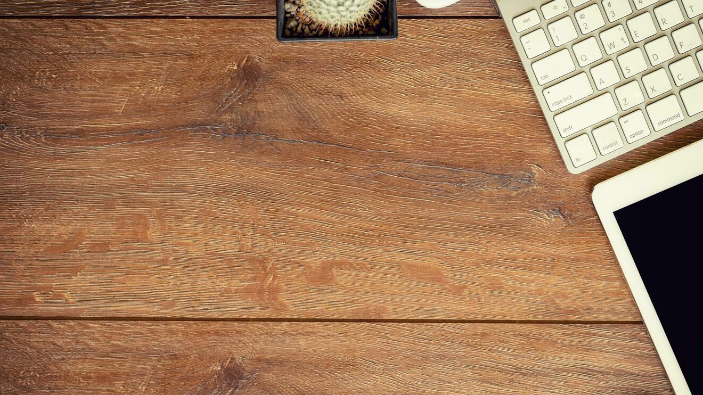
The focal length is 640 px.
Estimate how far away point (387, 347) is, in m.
0.445
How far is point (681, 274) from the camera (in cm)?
42.6
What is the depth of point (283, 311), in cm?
44.4
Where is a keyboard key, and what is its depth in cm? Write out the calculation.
Pixel: (586, 115)
Edges: (557, 128), (614, 102)
Span in pixels = √((614 − 557)² + (128 − 102)²) = 63 px
Actual span ≈ 4.1 cm
Depth = focal length × actual span ÷ span in pixels = 640 × 4.1 ÷ 63 = 41.7 cm
